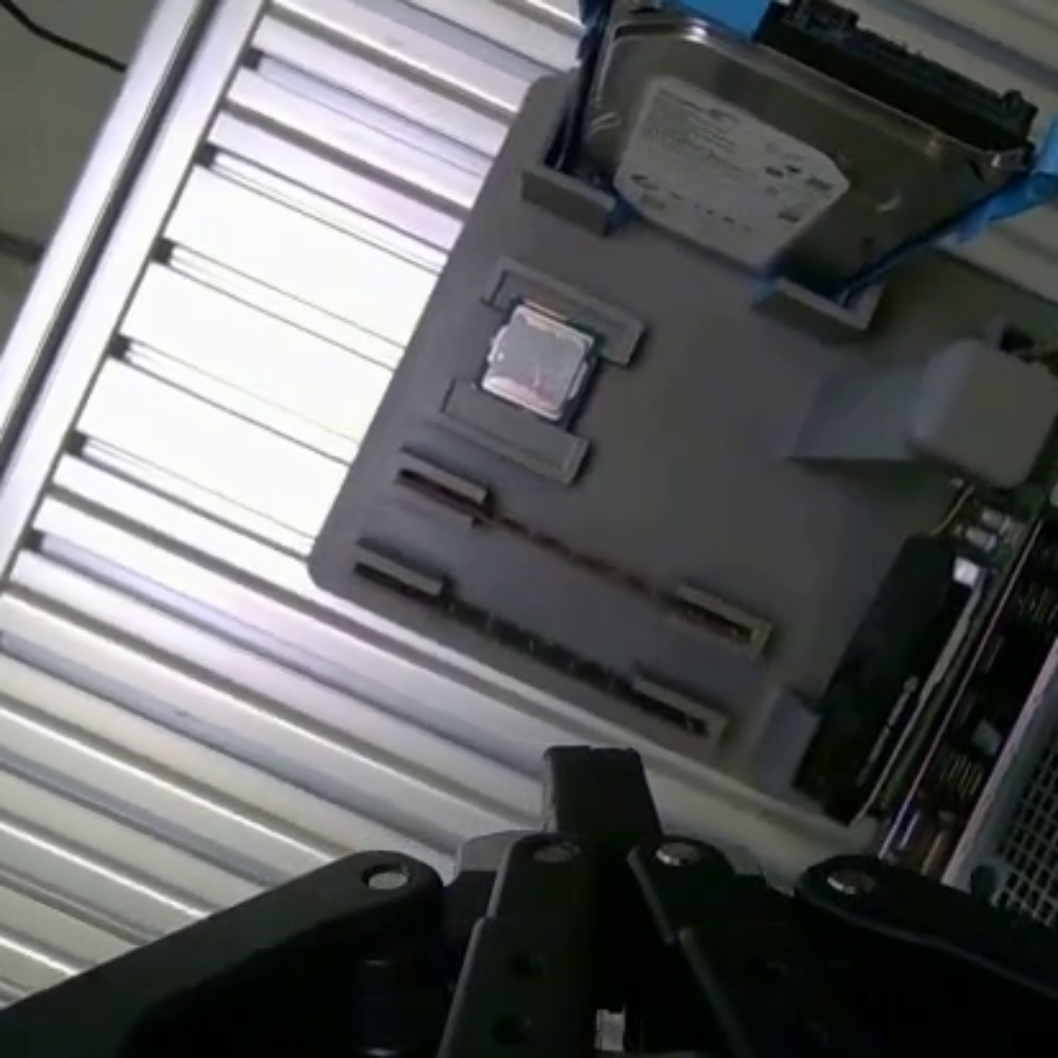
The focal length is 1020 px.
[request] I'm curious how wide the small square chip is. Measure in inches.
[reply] Around 1.4 in across.
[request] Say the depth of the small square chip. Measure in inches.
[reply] The depth is 14.0 in.
